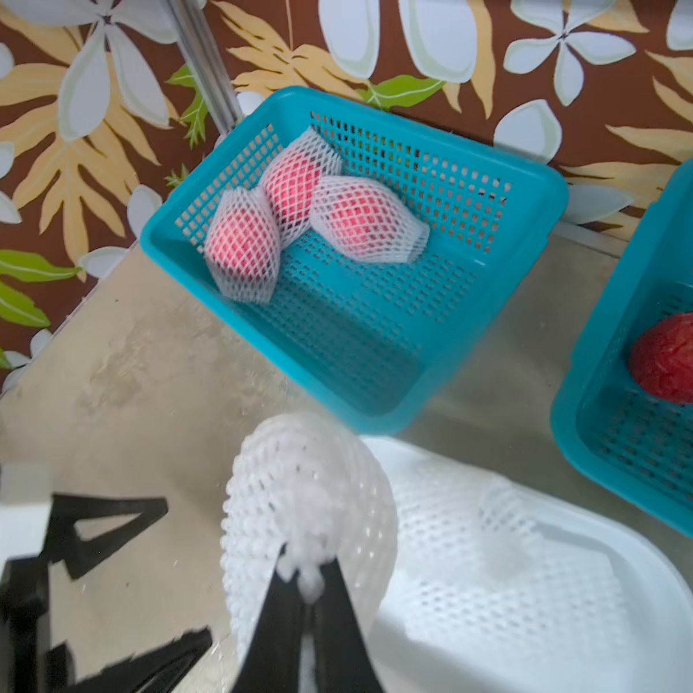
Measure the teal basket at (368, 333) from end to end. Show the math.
True size ≈ 26.2 cm
Endpoints: (259, 349), (436, 129)
Size in pixels = √((436 − 259)² + (349 − 129)²) = 282 px
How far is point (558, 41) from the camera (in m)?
0.32
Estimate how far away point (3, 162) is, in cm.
47.5
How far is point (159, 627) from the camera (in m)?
0.36
